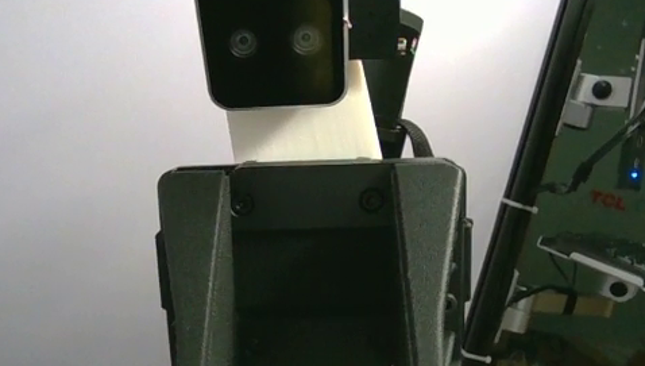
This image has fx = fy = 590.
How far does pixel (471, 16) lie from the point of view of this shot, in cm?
Around 72.1 cm.
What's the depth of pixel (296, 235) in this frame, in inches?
About 6.6 in.
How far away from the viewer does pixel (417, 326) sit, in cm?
Maybe 13.6 cm.
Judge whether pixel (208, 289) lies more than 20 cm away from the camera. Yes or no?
No
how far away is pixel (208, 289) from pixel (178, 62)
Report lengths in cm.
Close to 57.7 cm.
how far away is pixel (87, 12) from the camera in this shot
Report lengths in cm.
65.4 cm or so.
